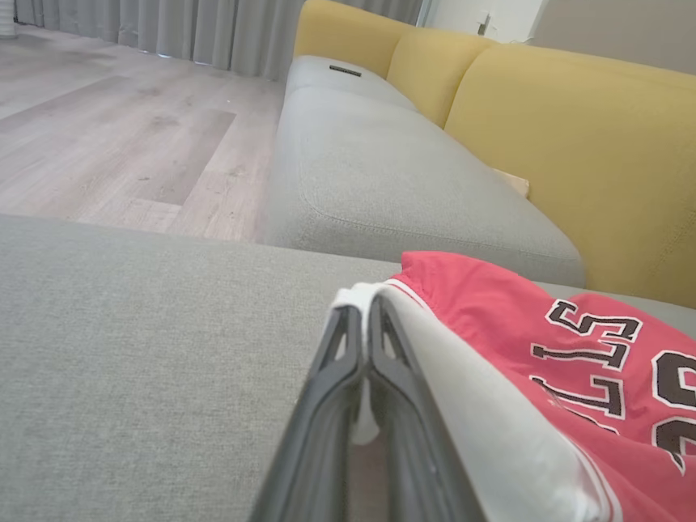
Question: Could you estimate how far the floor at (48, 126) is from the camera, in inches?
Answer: About 57.1 inches

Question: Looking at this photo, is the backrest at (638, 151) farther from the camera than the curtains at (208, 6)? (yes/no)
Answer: No

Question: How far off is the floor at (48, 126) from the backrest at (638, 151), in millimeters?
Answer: About 1803 millimeters

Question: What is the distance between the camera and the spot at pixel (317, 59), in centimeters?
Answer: About 218.7 centimeters

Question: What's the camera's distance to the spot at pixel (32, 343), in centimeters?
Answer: About 23.0 centimeters

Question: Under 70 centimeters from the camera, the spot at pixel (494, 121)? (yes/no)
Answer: No

